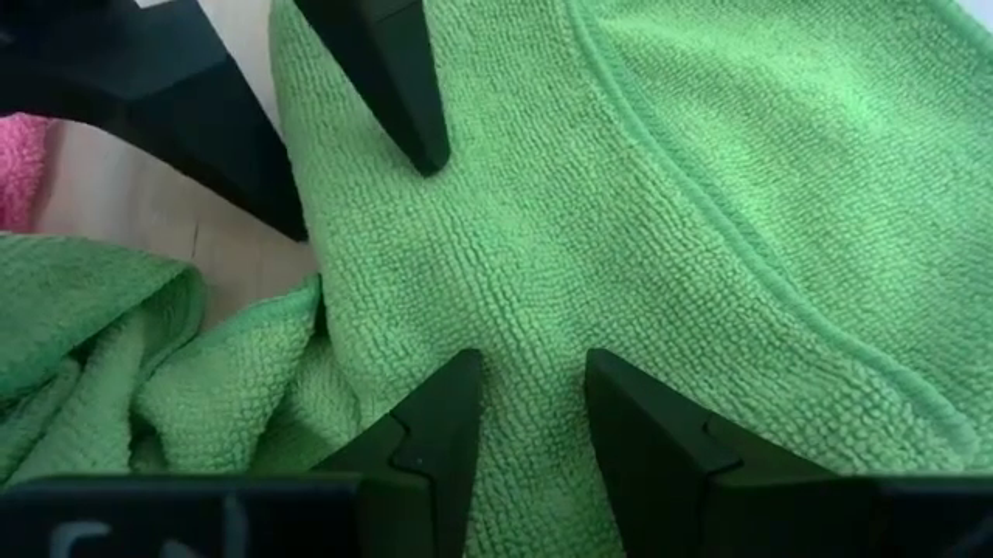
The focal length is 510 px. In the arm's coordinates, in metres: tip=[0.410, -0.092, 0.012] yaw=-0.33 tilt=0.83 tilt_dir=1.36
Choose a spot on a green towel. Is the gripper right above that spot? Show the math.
Green towel: at (536, 332)
Going straight down, the gripper lands at: (542, 366)
Gap right in the image ≈ -0.001 m
Gap up in the image ≈ 0.007 m
Image right, in the arm's axes = (cos(yaw), sin(yaw)) = (cos(-0.33), sin(-0.33)) = (0.946, -0.324)
Image up, in the arm's axes = (-sin(yaw), cos(yaw)) = (0.324, 0.946)
Move = gap right * image right + gap up * image up = -0.001 * (0.946, -0.324) + 0.007 * (0.324, 0.946) = (0.001, 0.007) m
Target = tip + move = (0.410, -0.092) + (0.001, 0.007) = (0.411, -0.085) m
Distance to move = sqrt(0.001^2 + 0.007^2) = 0.007 m
Lined up (within 0.02 m)? 0.007 < 0.02, so yes
